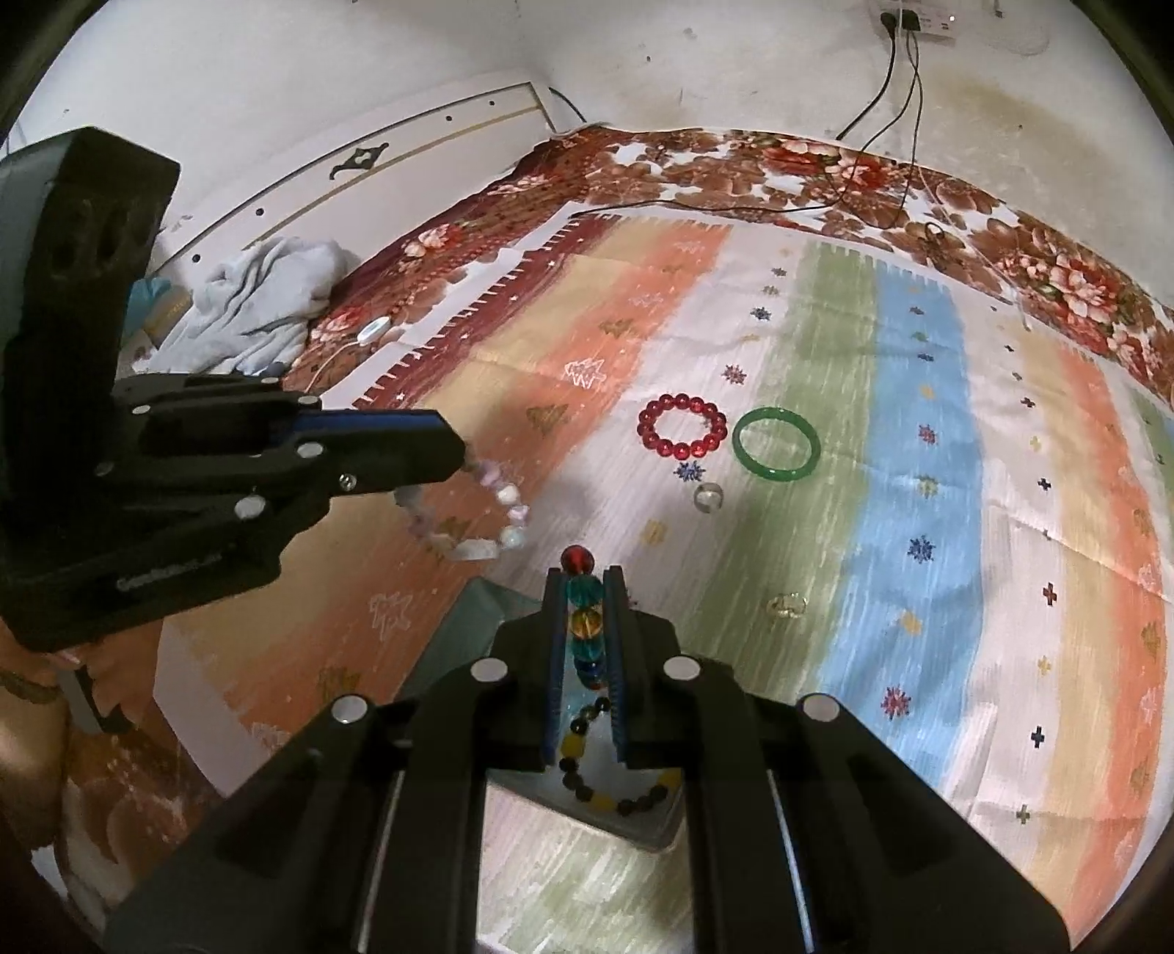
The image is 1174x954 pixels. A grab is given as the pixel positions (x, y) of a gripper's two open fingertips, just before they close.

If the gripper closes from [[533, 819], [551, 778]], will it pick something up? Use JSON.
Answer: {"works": true}

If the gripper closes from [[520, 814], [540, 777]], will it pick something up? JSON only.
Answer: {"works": true}

